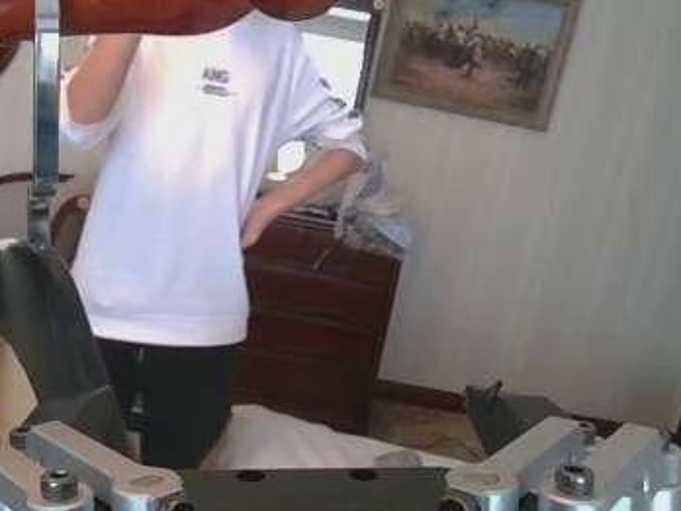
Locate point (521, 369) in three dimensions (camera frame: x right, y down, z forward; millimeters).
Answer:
(844, 534, 3795)

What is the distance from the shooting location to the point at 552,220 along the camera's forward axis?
11.990ft

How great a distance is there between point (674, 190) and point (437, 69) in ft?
3.999

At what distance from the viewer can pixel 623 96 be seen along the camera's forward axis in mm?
3557

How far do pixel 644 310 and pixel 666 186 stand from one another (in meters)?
0.581

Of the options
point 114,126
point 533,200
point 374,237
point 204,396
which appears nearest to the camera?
point 114,126

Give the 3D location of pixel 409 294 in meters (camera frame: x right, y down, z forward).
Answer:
(0.314, 0.180, 3.672)

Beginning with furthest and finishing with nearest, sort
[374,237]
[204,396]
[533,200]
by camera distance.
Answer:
[533,200]
[374,237]
[204,396]

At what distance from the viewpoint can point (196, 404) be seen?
1447 mm

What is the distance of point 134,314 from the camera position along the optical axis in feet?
4.354

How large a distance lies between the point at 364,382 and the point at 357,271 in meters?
0.484

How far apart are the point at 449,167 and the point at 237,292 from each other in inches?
90.10

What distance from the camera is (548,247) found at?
144.92 inches

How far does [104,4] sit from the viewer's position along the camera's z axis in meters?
0.241

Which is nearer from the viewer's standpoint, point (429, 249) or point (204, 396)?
point (204, 396)

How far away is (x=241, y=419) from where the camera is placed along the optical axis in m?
1.727

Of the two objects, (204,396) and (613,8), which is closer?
(204,396)

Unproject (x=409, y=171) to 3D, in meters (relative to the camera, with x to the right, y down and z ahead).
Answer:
(0.306, -0.384, 3.545)

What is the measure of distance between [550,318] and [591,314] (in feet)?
0.628

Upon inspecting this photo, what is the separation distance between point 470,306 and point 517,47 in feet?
3.899

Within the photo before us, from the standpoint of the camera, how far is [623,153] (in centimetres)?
361.3

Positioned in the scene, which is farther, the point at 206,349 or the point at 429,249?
the point at 429,249

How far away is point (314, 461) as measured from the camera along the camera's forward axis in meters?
1.583
